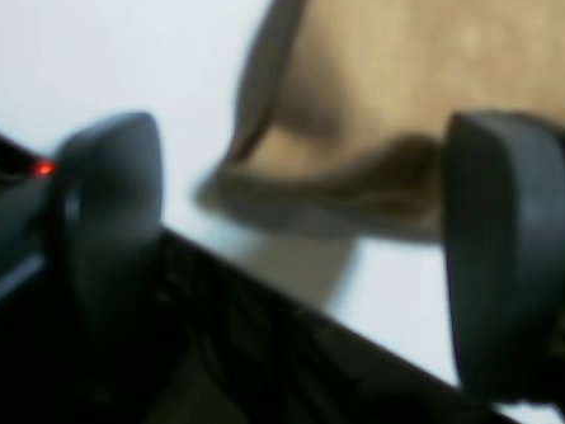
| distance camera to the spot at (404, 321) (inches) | 6.3 |
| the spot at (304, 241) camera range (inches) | 5.8 |
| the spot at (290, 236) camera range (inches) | 5.7 |
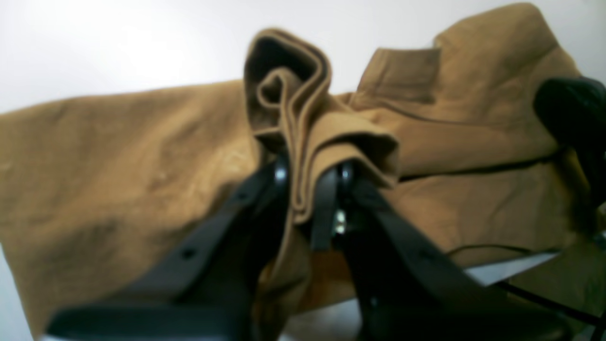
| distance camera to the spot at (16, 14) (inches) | 5.8 |
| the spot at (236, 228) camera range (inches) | 2.9 |
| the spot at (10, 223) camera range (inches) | 4.9 |
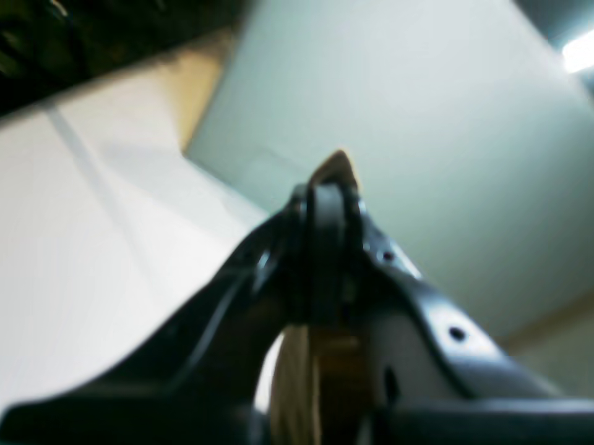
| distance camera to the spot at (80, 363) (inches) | 12.8 |
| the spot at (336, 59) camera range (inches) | 19.3 |
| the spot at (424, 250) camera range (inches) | 24.7 |
